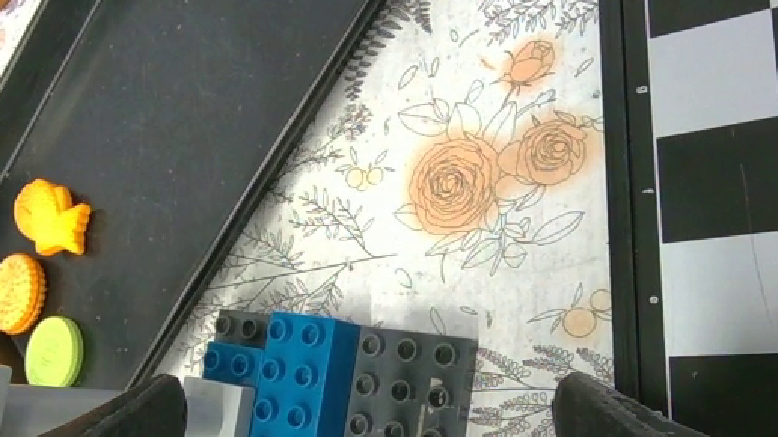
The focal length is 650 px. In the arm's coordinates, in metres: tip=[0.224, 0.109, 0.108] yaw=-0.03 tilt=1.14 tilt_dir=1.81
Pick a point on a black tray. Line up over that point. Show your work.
Black tray: at (181, 56)
Where the gripper would land: (519, 406)
Offset right in the image ≈ -0.184 m
Offset up in the image ≈ 0.201 m
Image right, in the arm's axes = (cos(yaw), sin(yaw)) = (cos(-0.03), sin(-0.03)) = (1.000, -0.030)
Image up, in the arm's axes = (-sin(yaw), cos(yaw)) = (0.030, 1.000)
Move = offset right × image right + offset up × image up = -0.184 × (1.000, -0.030) + 0.201 × (0.030, 1.000) = (-0.178, 0.207) m
Goal = tip + move = (0.224, 0.109) + (-0.178, 0.207) = (0.046, 0.316) m
Length of the move = √((-0.178)² + 0.207²) = 0.273 m
Lined up to begin with (within 0.02 m)? 0.273 ≥ 0.02, so no
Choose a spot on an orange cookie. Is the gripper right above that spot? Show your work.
Orange cookie: at (17, 285)
Where the gripper would land: (519, 406)
Offset right in the image ≈ -0.299 m
Offset up in the image ≈ 0.080 m
Image right, in the arm's axes = (cos(yaw), sin(yaw)) = (cos(-0.03), sin(-0.03)) = (1.000, -0.030)
Image up, in the arm's axes = (-sin(yaw), cos(yaw)) = (0.030, 1.000)
Move = offset right × image right + offset up × image up = -0.299 × (1.000, -0.030) + 0.080 × (0.030, 1.000) = (-0.297, 0.089) m
Goal = tip + move = (0.224, 0.109) + (-0.297, 0.089) = (-0.073, 0.198) m
Length of the move = √((-0.297)² + 0.089²) = 0.310 m
Lined up (within 0.02 m)? 0.310 ≥ 0.02, so no
